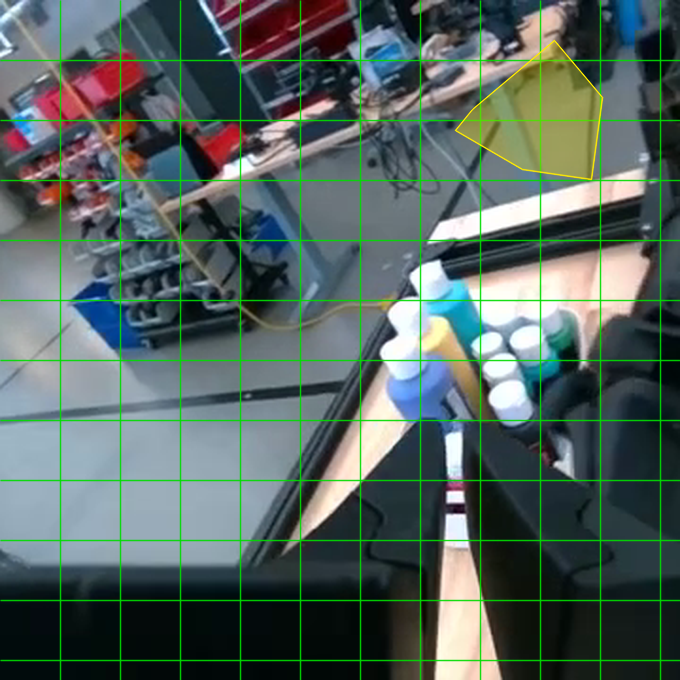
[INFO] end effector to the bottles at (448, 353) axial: 0.352 m
